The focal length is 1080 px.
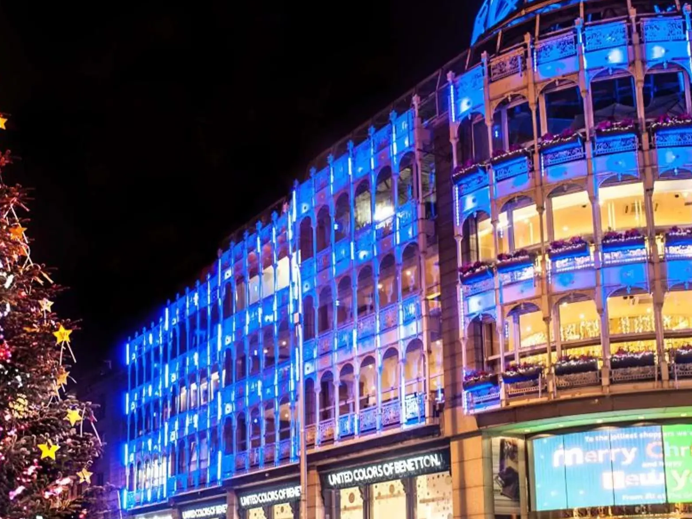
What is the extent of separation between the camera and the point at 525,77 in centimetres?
3139

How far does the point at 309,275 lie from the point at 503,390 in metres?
13.1

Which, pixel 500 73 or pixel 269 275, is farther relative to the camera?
pixel 269 275

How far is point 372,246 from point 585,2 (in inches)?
413

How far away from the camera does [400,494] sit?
35.3 meters

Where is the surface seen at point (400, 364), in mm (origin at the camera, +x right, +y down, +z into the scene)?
(1784, 3428, 35050)

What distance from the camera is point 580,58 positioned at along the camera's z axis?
30.6 metres

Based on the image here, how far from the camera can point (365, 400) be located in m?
37.1

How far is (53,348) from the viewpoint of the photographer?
52.5ft

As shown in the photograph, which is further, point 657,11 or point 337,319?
point 337,319

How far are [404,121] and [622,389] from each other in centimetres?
1224

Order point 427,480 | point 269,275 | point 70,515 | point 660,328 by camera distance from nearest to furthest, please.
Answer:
1. point 70,515
2. point 660,328
3. point 427,480
4. point 269,275

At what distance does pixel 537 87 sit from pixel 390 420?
11628 millimetres

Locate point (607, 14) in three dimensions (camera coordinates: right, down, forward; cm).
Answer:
(759, -713, 3198)

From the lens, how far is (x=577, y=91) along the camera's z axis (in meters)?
32.0

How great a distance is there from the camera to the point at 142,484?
62.5m

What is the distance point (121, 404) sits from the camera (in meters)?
69.5

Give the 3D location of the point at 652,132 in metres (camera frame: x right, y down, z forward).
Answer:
(8.28, -3.43, 29.68)

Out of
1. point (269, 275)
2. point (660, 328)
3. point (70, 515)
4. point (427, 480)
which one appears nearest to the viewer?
point (70, 515)

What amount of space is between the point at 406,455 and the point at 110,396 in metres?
41.0

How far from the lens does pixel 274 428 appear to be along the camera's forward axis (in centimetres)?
4494

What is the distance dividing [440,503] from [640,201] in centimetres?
1090
